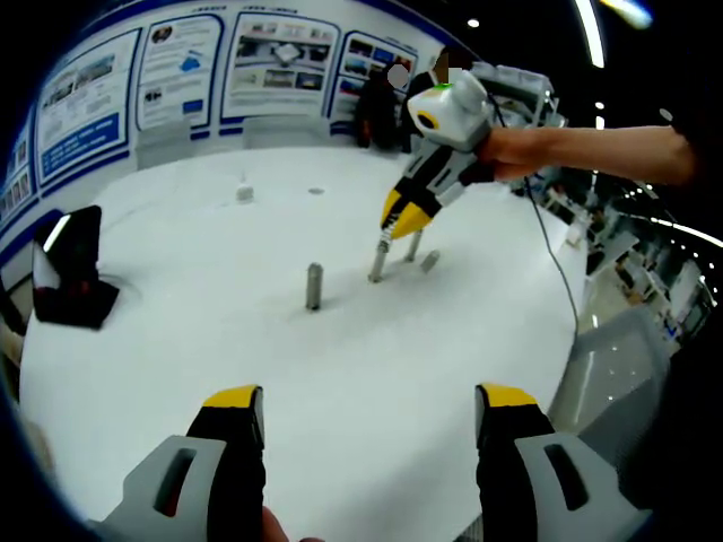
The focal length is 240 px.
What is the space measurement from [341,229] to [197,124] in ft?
6.302

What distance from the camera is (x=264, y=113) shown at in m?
1.563

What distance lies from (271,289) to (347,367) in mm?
129

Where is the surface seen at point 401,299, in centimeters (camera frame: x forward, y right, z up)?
(30.1, 4.6, -2.9)

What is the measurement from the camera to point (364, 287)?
305 mm

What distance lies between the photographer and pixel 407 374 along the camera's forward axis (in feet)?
0.716

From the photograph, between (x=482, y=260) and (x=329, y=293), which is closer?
(x=329, y=293)

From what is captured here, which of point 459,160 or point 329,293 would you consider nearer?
point 459,160

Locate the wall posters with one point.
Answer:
[181,73]

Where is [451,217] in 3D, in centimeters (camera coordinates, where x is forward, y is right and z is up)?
(58.1, 22.2, 15.4)

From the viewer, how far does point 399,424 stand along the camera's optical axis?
6.96 inches

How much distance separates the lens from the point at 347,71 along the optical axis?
1646 mm

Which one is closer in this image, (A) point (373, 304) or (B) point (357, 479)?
(B) point (357, 479)

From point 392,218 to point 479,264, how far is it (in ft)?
0.781

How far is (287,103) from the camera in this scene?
1.607 metres

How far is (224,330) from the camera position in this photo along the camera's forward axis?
210 millimetres

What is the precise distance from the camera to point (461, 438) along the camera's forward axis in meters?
0.169

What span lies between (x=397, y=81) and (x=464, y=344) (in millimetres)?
2782
